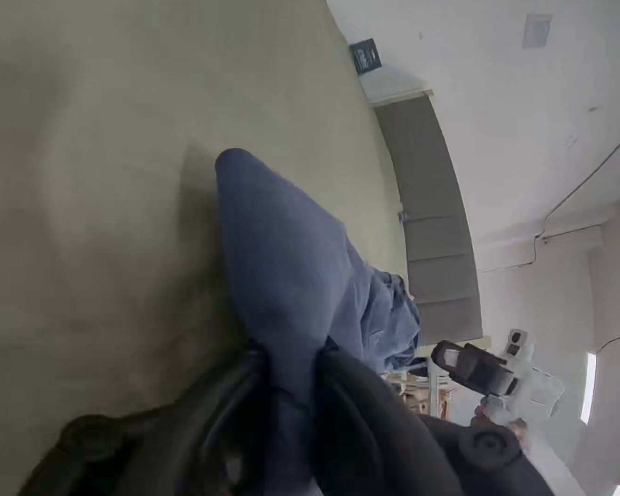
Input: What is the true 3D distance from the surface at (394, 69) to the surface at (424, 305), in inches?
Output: About 42.1 inches, straight-line.
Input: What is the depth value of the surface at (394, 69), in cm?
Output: It's 103.8 centimeters away.
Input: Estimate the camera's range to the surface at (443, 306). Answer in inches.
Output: 36.1 inches from the camera.
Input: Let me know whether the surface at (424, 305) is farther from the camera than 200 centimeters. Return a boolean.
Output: False
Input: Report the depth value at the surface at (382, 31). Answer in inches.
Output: The depth is 32.5 inches.
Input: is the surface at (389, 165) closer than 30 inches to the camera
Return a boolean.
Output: False
